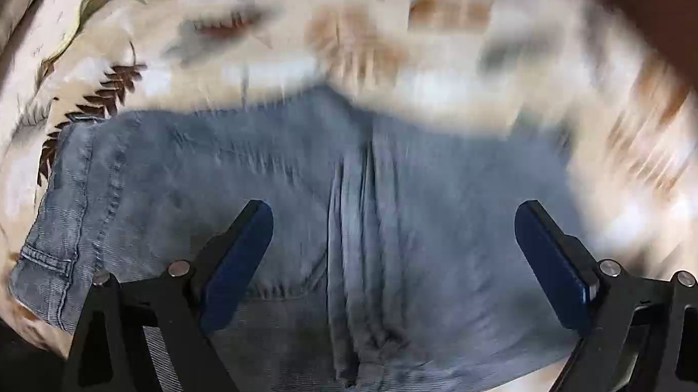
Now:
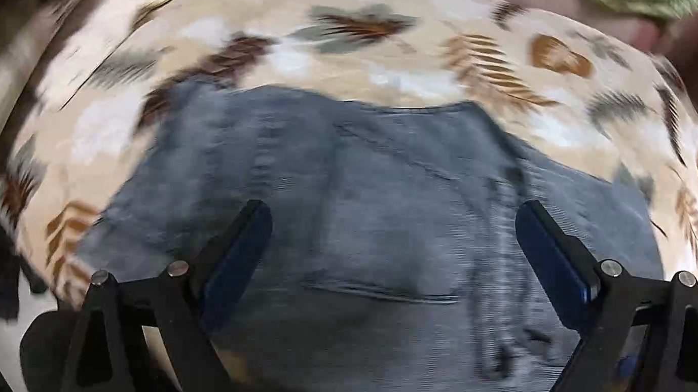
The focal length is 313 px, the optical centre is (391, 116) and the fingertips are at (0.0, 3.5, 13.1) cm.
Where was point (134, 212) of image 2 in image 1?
[39, 248]
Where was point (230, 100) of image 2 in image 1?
[94, 132]
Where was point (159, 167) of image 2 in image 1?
[52, 205]
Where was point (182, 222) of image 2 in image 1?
[68, 249]
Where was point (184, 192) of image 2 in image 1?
[68, 223]
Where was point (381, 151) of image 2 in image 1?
[215, 154]
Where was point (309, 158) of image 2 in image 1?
[152, 172]
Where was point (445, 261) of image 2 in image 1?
[288, 254]
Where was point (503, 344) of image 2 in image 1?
[353, 346]
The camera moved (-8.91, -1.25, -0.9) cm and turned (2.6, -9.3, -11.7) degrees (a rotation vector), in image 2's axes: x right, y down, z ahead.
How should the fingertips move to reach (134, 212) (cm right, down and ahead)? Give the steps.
Same point in image 1: (39, 248)
Lens distortion: too large to triangulate
Estimated depth ≈ 14.6 cm
Right of the camera ≈ -17.0 cm
Down from the camera ≈ 6.3 cm
Offset = (right, down, depth) - fingertips = (-17.0, 6.3, 14.6) - (0.0, 3.5, 13.1) = (-17.0, 2.8, 1.5) cm
Would the fingertips close on that exact spot? no
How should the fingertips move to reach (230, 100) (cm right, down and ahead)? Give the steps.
Same point in image 1: (94, 132)
Lens distortion: too large to triangulate
Estimated depth ≈ 20.9 cm
Right of the camera ≈ -11.9 cm
Down from the camera ≈ -1.2 cm
Offset = (right, down, depth) - fingertips = (-11.9, -1.2, 20.9) - (0.0, 3.5, 13.1) = (-11.9, -4.7, 7.8) cm
Would the fingertips close on that exact spot? no
